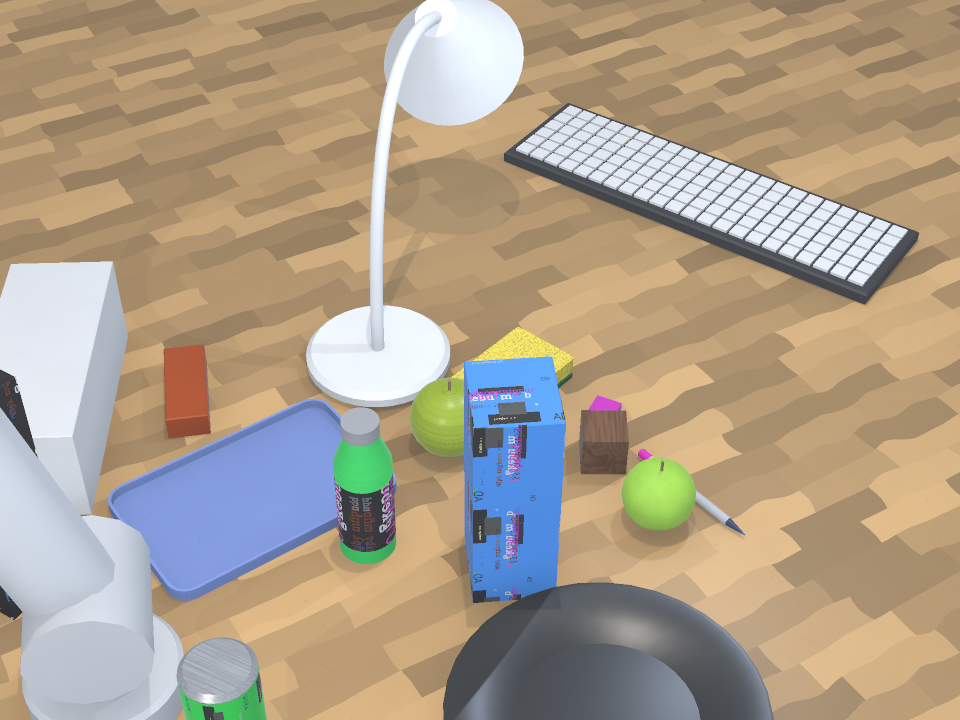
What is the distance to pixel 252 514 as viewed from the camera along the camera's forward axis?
4.062ft

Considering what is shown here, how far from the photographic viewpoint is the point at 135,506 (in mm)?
1244

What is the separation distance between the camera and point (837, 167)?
1638mm

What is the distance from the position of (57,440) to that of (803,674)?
614mm

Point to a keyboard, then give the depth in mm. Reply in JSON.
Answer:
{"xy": [716, 201], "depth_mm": 1558}

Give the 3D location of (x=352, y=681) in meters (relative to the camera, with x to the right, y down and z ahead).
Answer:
(-0.097, 0.244, 1.115)

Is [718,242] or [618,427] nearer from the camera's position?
[618,427]

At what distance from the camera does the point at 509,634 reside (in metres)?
1.133

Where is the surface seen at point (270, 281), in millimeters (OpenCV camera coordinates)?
(-211, -79, 1480)

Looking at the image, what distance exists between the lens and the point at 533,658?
1124 mm

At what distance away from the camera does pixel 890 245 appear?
1.502 metres

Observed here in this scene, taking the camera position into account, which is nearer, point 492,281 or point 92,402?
point 92,402

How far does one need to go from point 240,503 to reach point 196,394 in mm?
126

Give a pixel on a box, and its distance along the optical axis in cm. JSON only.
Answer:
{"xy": [65, 364], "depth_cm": 124.4}

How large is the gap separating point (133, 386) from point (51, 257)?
8.99 inches

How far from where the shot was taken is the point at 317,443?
130.2cm

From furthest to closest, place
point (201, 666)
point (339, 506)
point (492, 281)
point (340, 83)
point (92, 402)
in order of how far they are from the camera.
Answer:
point (340, 83), point (492, 281), point (92, 402), point (339, 506), point (201, 666)

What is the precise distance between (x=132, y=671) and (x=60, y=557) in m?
0.108

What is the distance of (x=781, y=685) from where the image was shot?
1.114m
